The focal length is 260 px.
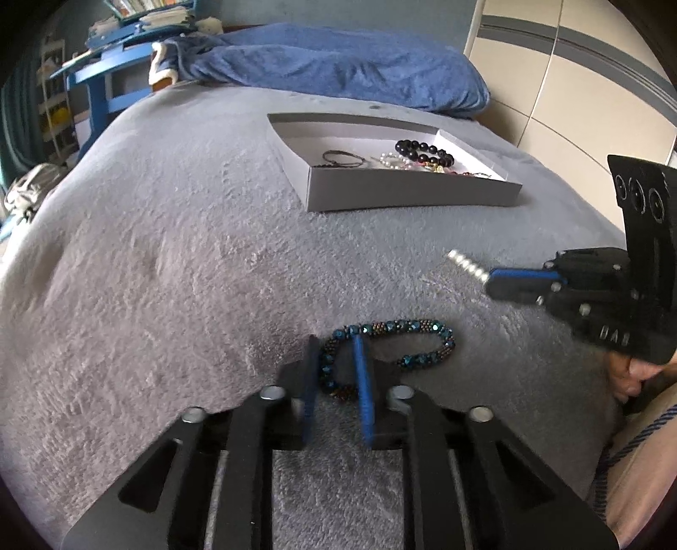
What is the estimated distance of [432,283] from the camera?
160 millimetres

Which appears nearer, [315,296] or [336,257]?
[315,296]

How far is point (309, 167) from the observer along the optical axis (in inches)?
6.34

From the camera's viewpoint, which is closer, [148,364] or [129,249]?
[148,364]

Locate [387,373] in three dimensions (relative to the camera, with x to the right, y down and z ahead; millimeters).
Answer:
(18, 35, 92)

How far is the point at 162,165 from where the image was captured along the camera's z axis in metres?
0.22

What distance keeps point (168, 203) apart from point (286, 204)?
0.10 meters

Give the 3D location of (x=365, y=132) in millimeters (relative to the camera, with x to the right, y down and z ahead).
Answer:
(39, -216, 339)

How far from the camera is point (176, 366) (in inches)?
3.80

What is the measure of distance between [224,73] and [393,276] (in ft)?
3.21

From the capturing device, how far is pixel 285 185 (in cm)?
21.5

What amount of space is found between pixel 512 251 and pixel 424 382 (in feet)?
0.58

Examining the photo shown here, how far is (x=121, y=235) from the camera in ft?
0.47

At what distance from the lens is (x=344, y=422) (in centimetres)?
9.6

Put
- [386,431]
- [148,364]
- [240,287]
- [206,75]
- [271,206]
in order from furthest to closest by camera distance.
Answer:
[206,75] > [271,206] > [240,287] > [148,364] > [386,431]

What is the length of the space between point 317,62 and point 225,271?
97.6 cm

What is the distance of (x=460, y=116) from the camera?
0.88 m

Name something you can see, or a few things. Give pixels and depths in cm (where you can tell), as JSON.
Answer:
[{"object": "bed", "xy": [169, 254], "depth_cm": 14.3}, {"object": "blue beaded bracelet", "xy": [394, 342]}]
